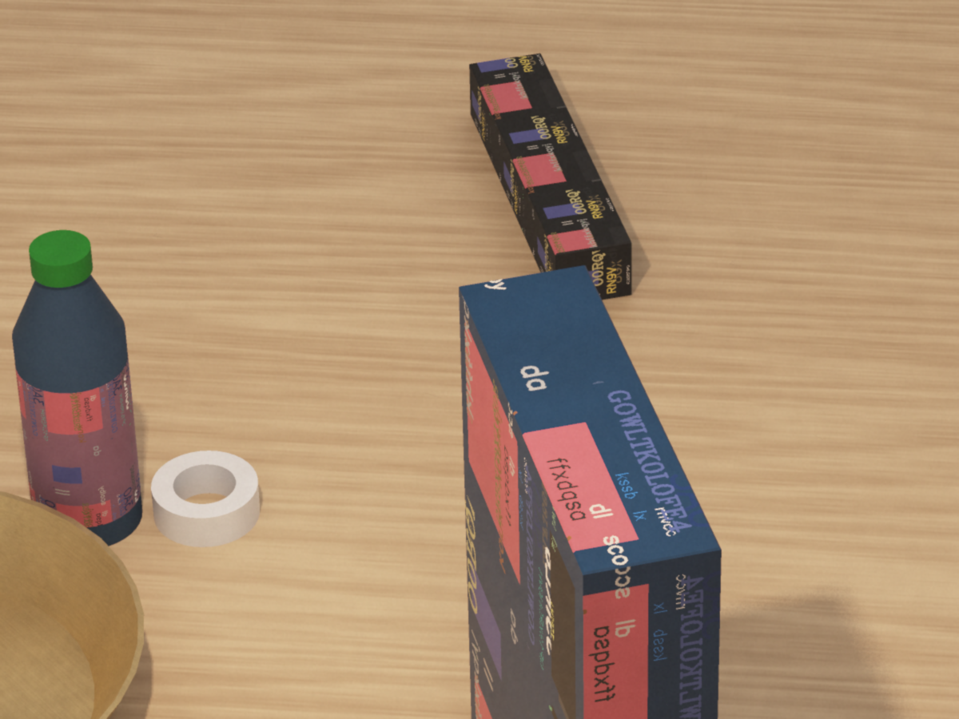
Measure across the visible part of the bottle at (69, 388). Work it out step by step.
Actual size ≈ 5.5 cm
Edges: (18, 394), (130, 383)
Size in the image = √((130 - 18)² + (394 - 383)²) = 113 px
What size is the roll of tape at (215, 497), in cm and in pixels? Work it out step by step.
Actual size ≈ 5.3 cm
Edges: (153, 502), (258, 494)
Size in the image = √((258 - 153)² + (502 - 494)²) = 105 px
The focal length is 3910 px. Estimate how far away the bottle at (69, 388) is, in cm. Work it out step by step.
Depth = focal length · actual size / size in the image = 3910 · 5.5 / 113 = 190.3 cm
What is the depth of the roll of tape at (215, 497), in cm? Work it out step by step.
Depth = focal length · actual size / size in the image = 3910 · 5.3 / 105 = 197.4 cm
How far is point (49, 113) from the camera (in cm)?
228.9
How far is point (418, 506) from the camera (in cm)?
199.4
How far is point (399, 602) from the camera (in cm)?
193.5
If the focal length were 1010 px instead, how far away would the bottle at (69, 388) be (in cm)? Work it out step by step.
Depth = focal length · actual size / size in the image = 1010 · 5.5 / 113 = 49.2 cm
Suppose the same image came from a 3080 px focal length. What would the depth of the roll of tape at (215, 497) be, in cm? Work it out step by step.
Depth = focal length · actual size / size in the image = 3080 · 5.3 / 105 = 155.5 cm
